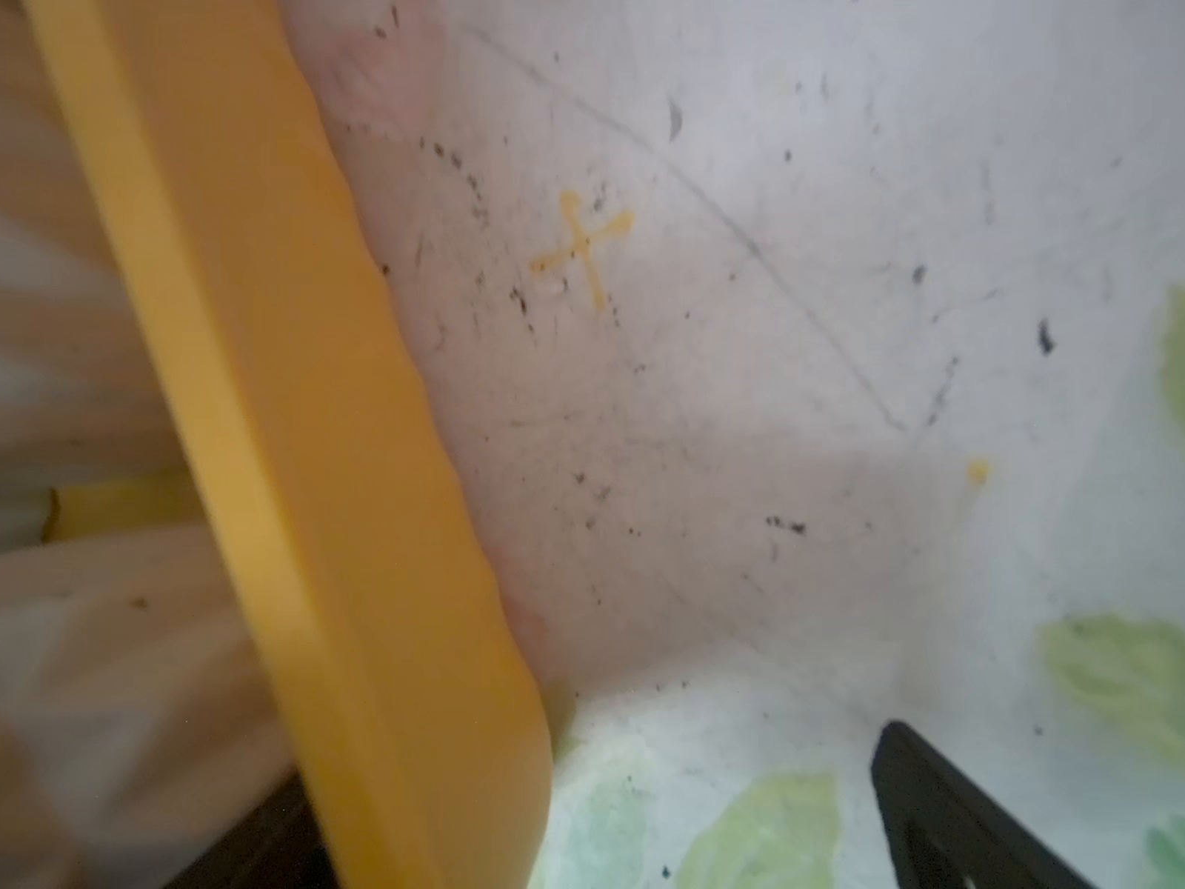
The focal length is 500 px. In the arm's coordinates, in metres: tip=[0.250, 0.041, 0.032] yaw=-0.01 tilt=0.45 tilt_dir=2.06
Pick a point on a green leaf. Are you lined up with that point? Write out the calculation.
Green leaf: pixel (768, 844)
Spot straight below the gripper: (647, 680)
Offset right in the picture ≈ 0.028 m
Offset up in the picture ≈ -0.034 m
Picture right, in the arm's axes = (cos(yaw), sin(yaw)) = (cos(-0.01), sin(-0.01)) = (1.000, -0.010)
Picture up, in the arm's axes = (-sin(yaw), cos(yaw)) = (0.010, 1.000)
Move = offset right · picture right + offset up · picture up = 0.028 · (1.000, -0.010) + (-0.034) · (0.010, 1.000) = (0.028, -0.034) m
Target = tip + move = (0.250, 0.041) + (0.028, -0.034) = (0.278, 0.007) m
Length of the move = √(0.028² + (-0.034)²) = 0.044 m
Lined up (within 0.02 m)? 0.044 ≥ 0.02, so no
